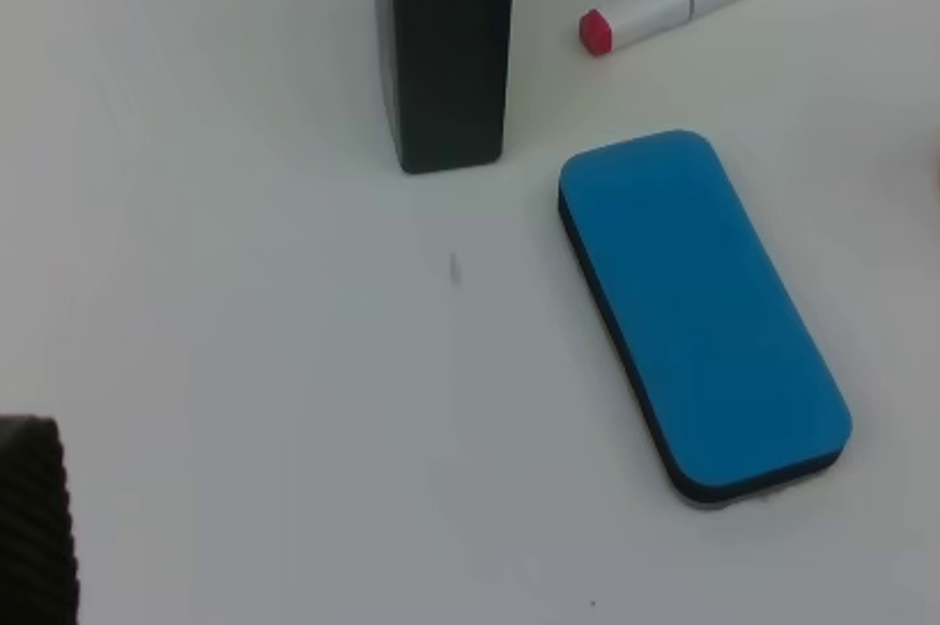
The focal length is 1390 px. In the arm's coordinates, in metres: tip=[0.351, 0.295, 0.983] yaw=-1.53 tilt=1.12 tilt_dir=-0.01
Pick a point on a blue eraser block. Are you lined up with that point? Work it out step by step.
Blue eraser block: pixel (743, 405)
Where the gripper would land if lowered straight down: below the image
Error right in the image ≈ 0.090 m
Error up in the image ≈ 0.140 m
Image right, in the arm's axes = (cos(yaw), sin(yaw)) = (cos(-1.53), sin(-1.53)) = (0.041, -0.999)
Image up, in the arm's axes = (-sin(yaw), cos(yaw)) = (0.999, 0.041)
Move = error right · image right + error up · image up = 0.090 · (0.041, -0.999) + 0.140 · (0.999, 0.041) = (0.144, -0.084) m
Target = tip + move = (0.351, 0.295) + (0.144, -0.084) = (0.495, 0.211) m
Distance to move = √(0.144² + (-0.084)²) = 0.167 m
Lined up (within 0.02 m)? 0.167 ≥ 0.02, so no
